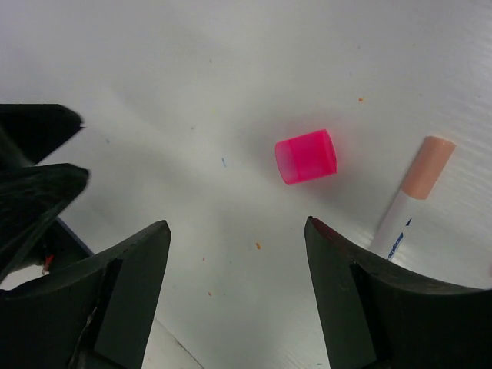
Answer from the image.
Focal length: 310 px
Q: Would the pink cap make it through a 0.9 inches-wide passage?
A: No.
